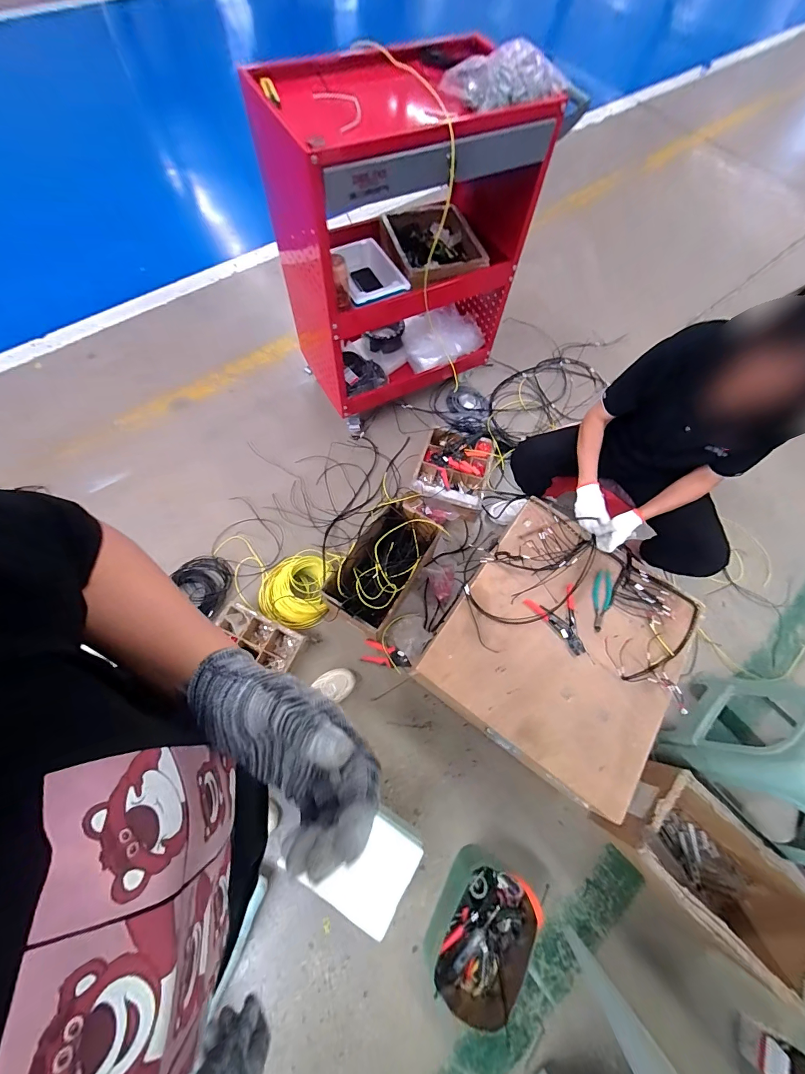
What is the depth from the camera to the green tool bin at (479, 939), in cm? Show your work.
Edge pixels: (510, 873), (458, 1020)
True span across the line of sight ≈ 41.3 cm
Span in the image = √((510 − 458)² + (1020 − 873)²) = 156 px
Focal length ≈ 380 px
Depth = focal length × true span / span in the image = 380 × 41.3 / 156 = 100.6 cm
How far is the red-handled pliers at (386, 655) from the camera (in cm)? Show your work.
Edge pixels: (362, 655), (409, 667)
True span across the line of sight ≈ 16.1 cm
Span in the image = √((409 − 362)² + (667 − 655)²) = 49 px
Depth = focal length × true span / span in the image = 380 × 16.1 / 49 = 124.9 cm
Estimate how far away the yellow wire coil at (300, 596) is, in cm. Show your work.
Edge pixels: (301, 552), (300, 631)
True span across the line of sight ≈ 27.4 cm
Span in the image = √((301 − 300)² + (631 − 552)²) = 79 px
Depth = focal length × true span / span in the image = 380 × 27.4 / 79 = 131.8 cm
